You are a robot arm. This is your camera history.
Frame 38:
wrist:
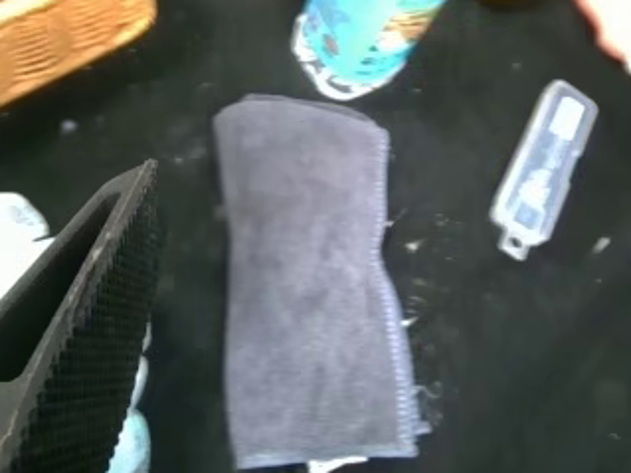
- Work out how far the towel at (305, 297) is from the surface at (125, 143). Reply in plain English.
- A straight line from the towel at (305, 297) to the surface at (125, 143) would be 12.5 centimetres long.
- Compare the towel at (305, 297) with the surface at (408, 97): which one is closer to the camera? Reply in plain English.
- Measured from the camera, the closer of the towel at (305, 297) and the surface at (408, 97) is the towel at (305, 297).
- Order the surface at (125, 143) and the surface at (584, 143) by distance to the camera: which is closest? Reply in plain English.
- In this photo, of the surface at (125, 143) and the surface at (584, 143), the one closer to the camera is the surface at (125, 143).
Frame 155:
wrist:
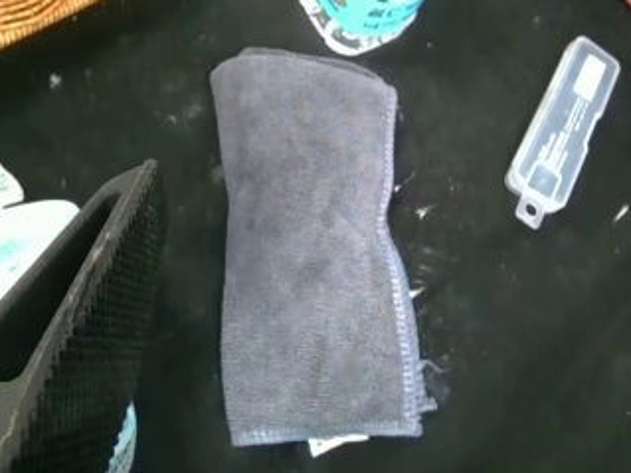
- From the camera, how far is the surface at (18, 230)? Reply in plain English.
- The camera depth at the surface at (18, 230) is 20.2 centimetres.
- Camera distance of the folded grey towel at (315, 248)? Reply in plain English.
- The z-distance from the camera to the folded grey towel at (315, 248) is 28.9 centimetres.
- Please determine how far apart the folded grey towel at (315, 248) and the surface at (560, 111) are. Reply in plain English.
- From the folded grey towel at (315, 248) to the surface at (560, 111) it is 19.3 centimetres.
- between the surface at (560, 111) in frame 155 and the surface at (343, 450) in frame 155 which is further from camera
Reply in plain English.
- Comparing the surface at (343, 450) in frame 155 and the surface at (560, 111) in frame 155, the more distant object is the surface at (560, 111) in frame 155.
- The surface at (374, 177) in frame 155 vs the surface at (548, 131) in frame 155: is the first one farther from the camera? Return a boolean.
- False
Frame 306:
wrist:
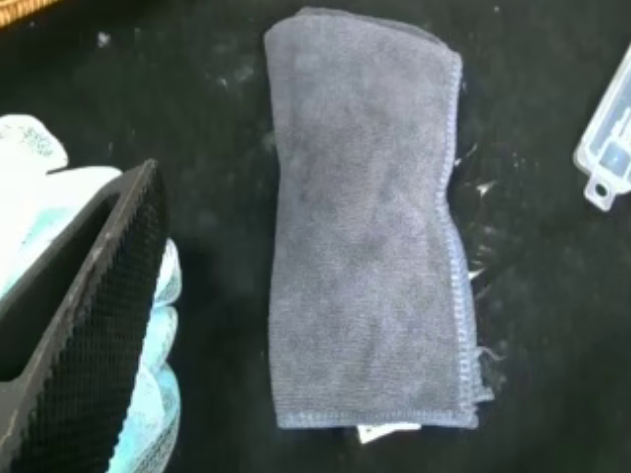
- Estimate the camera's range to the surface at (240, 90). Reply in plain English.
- In camera coordinates, the surface at (240, 90) has a depth of 30.0 centimetres.
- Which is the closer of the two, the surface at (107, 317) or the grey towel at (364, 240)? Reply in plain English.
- For the surface at (107, 317) versus the grey towel at (364, 240), closer to the camera is the surface at (107, 317).
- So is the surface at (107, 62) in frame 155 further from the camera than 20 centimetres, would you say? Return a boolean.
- True
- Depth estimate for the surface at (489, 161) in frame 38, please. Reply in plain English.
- The photo places the surface at (489, 161) in frame 38 at a depth of 39.8 centimetres.
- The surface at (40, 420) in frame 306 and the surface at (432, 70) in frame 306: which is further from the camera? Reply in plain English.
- For the surface at (40, 420) in frame 306 versus the surface at (432, 70) in frame 306, the deeper object is the surface at (432, 70) in frame 306.
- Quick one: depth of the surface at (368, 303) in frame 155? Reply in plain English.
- The depth of the surface at (368, 303) in frame 155 is 29.1 centimetres.
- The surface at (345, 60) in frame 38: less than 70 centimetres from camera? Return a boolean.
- True
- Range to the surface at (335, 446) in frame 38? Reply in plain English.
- The range from the camera to the surface at (335, 446) in frame 38 is 28.8 centimetres.
